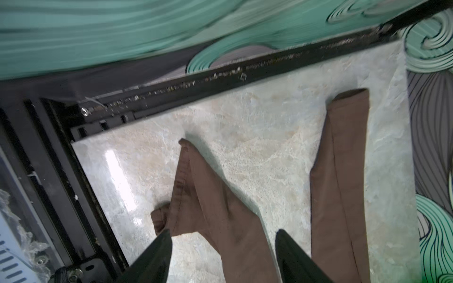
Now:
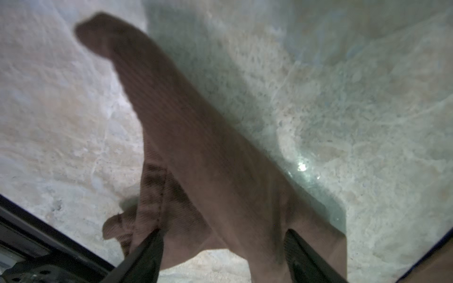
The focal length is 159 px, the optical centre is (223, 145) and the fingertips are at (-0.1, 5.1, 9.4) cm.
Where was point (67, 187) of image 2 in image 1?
[134, 196]
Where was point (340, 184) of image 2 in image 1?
[251, 191]
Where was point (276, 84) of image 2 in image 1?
[220, 153]
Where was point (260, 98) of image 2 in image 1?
[215, 157]
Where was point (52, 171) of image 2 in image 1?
[132, 188]
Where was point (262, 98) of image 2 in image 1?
[216, 157]
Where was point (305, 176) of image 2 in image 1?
[236, 187]
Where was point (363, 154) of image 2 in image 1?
[254, 177]
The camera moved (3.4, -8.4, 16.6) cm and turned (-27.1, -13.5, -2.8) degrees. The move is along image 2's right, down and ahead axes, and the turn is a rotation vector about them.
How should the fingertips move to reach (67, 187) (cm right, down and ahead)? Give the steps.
In image 1: (134, 196)
Lens distortion: small
Without the rotation = (134, 196) rotated by (27.1, 13.5, 2.8) degrees = (180, 114)
Parallax in x = 180 - 67 = 113 px
Pixels from centre = 180 - 223 = -43 px
Depth = (focal length * move right - pixels from centre * move ahead) / parallax = (159 * 3.4 - (-43) * 16.6) / 113 = (540.6 - (-713.8)) / 113 = 1254.4 / 113 = 11.1 cm
Right of the camera ≈ -10.9 cm
Down from the camera ≈ 2.7 cm
Offset = (right, down, depth) - fingertips = (-10.9, 2.7, 11.1) - (-0.1, 5.1, 9.4) = (-10.8, -2.4, 1.7) cm
Between the fingers? no
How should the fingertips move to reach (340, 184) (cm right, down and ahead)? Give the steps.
In image 1: (251, 191)
Lens distortion: small
Without the rotation = (251, 191) rotated by (27.1, 13.5, 2.8) degrees = (291, 117)
Parallax in y = 117 - 184 = -67 px
Pixels from centre = 117 - 145 = -28 px
Depth = (focal length * move down - pixels from centre * move ahead) / parallax = (159 * (-8.4) - (-28) * 16.6) / (-67) = (-1335.6 - (-464.8)) / (-67) = -870.8 / (-67) = 13.0 cm
Right of the camera ≈ 9.6 cm
Down from the camera ≈ 2.9 cm
Offset = (right, down, depth) - fingertips = (9.6, 2.9, 13.0) - (-0.1, 5.1, 9.4) = (9.7, -2.2, 3.6) cm
Between the fingers? no
